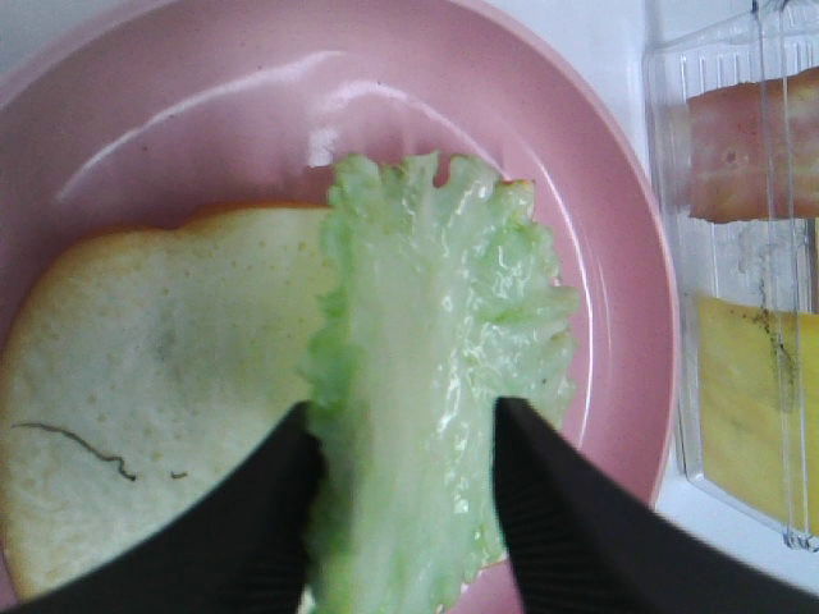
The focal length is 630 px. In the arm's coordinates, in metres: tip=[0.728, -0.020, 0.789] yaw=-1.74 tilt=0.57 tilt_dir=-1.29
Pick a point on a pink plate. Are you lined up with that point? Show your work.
Pink plate: at (169, 109)
Where the gripper would land: (406, 444)
Error right in the image ≈ -0.031 m
Error up in the image ≈ 0.065 m
Image right, in the arm's axes = (cos(yaw), sin(yaw)) = (cos(-1.74), sin(-1.74)) = (-0.168, -0.986)
Image up, in the arm's axes = (-sin(yaw), cos(yaw)) = (0.986, -0.168)
Move = error right * image right + error up * image up = -0.031 * (-0.168, -0.986) + 0.065 * (0.986, -0.168) = (0.069, 0.020) m
New position = tip + move = (0.728, -0.020) + (0.069, 0.020) = (0.797, 0.000) m
Length of the move = sqrt(0.069^2 + 0.020^2) = 0.072 m
Lined up (within 0.02 m)? 0.072 >= 0.02, so no
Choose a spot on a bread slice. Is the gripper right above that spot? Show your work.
Bread slice: at (155, 348)
Where the gripper would land: (406, 444)
Error right in the image ≈ -0.038 m
Error up in the image ≈ 0.016 m
Image right, in the arm's axes = (cos(yaw), sin(yaw)) = (cos(-1.74), sin(-1.74)) = (-0.168, -0.986)
Image up, in the arm's axes = (-sin(yaw), cos(yaw)) = (0.986, -0.168)
Move = error right * image right + error up * image up = -0.038 * (-0.168, -0.986) + 0.016 * (0.986, -0.168) = (0.022, 0.035) m
New position = tip + move = (0.728, -0.020) + (0.022, 0.035) = (0.750, 0.015) m
Length of the move = sqrt(0.022^2 + 0.035^2) = 0.041 m
Lined up (within 0.02 m)? 0.041 >= 0.02, so no
